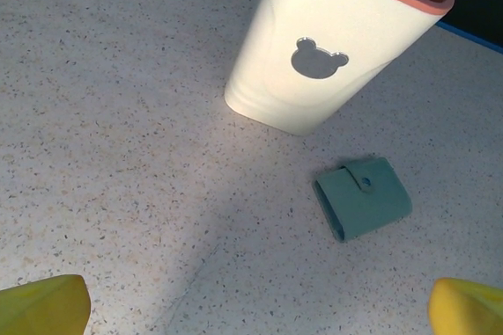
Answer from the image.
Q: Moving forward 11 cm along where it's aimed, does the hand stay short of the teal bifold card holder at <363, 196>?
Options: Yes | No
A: Yes
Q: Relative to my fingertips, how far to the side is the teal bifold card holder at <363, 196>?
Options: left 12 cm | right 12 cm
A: right 12 cm
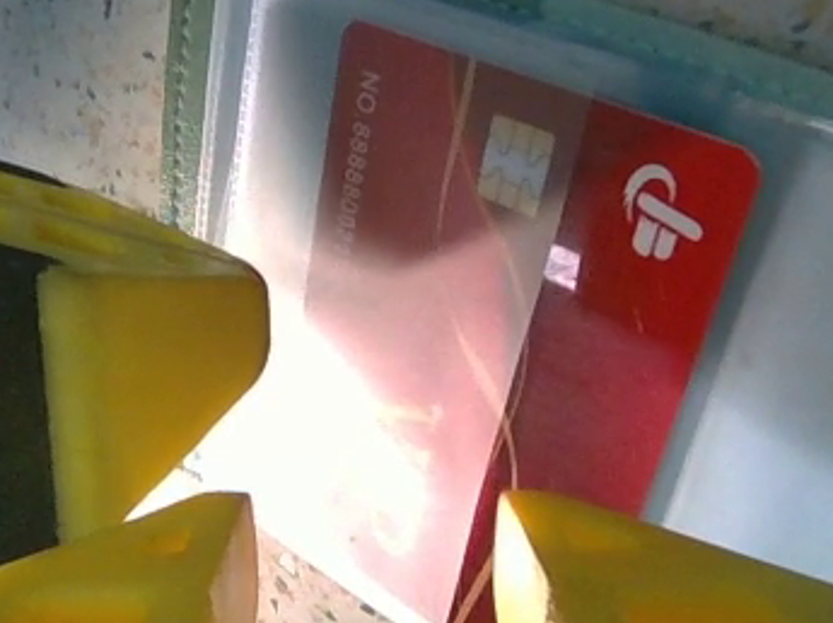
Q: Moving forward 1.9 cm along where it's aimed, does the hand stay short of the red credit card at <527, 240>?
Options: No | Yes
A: Yes
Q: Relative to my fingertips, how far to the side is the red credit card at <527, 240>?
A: Right 2 cm.
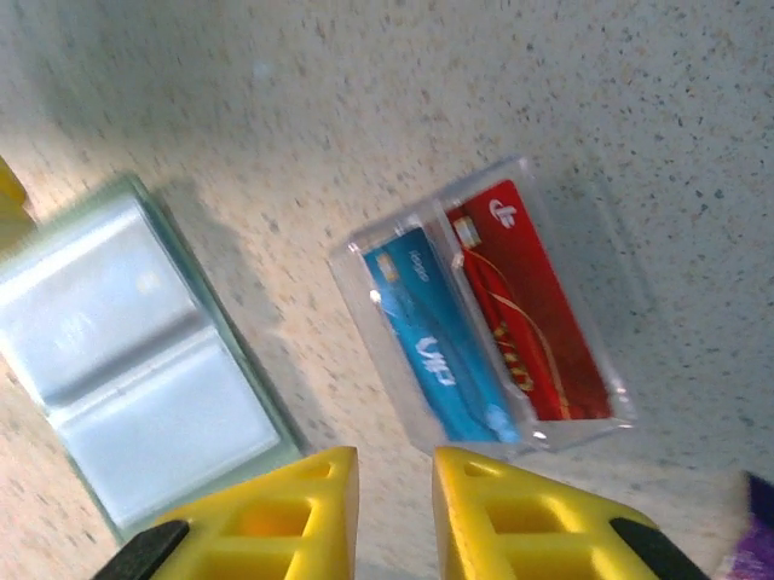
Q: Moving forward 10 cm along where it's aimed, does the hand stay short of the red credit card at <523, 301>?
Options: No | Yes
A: No
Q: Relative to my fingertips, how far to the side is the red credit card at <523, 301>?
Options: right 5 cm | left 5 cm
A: right 5 cm
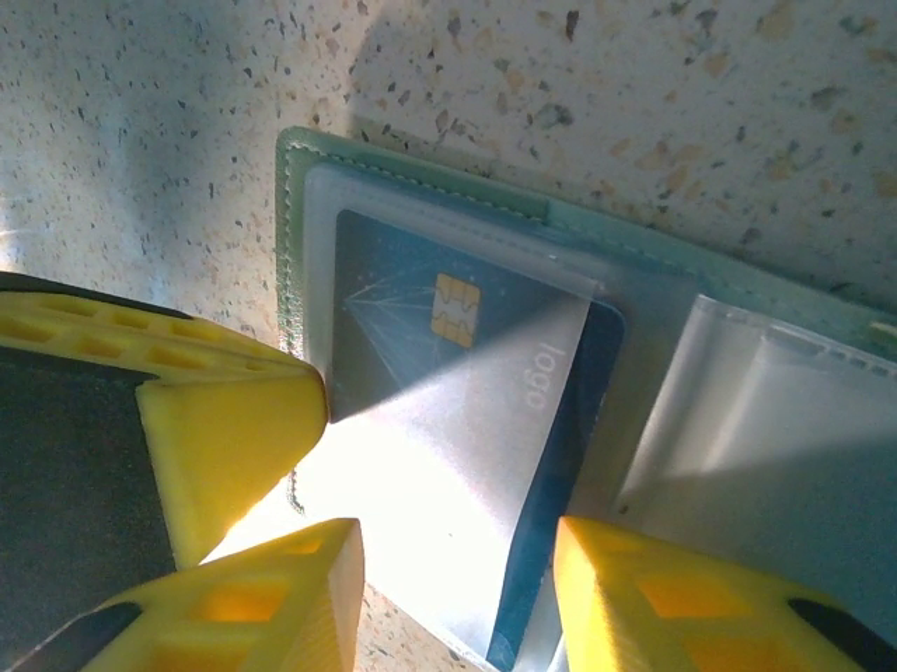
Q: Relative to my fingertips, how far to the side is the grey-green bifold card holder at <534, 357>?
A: Right 1 cm.
